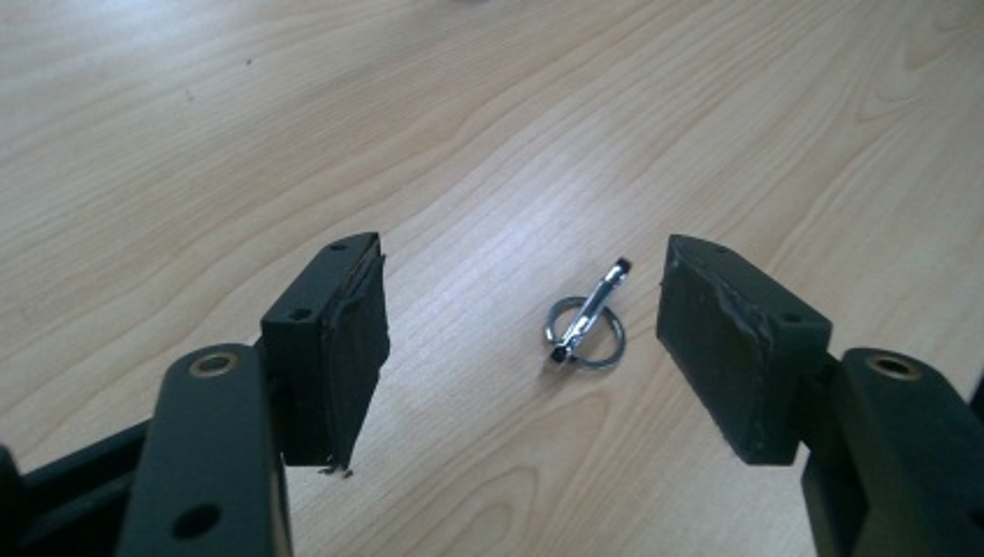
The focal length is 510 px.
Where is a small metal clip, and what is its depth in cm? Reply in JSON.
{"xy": [592, 307], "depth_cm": 17.6}
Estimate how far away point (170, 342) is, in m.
0.17
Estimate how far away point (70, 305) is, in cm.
17.3
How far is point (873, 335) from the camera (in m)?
0.20
